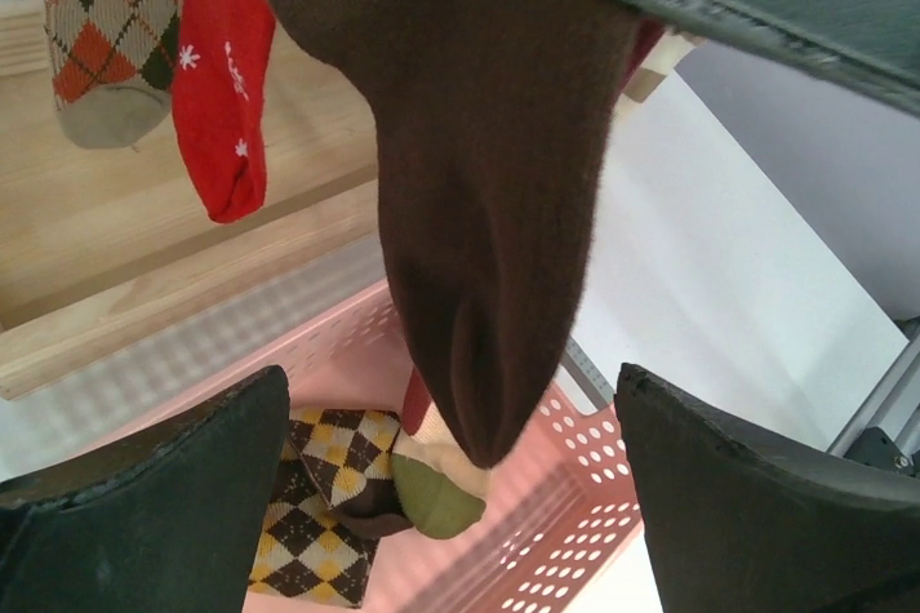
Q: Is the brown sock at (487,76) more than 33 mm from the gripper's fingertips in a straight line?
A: yes
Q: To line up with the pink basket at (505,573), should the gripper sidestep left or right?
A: right
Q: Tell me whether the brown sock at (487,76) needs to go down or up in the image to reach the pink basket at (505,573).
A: down
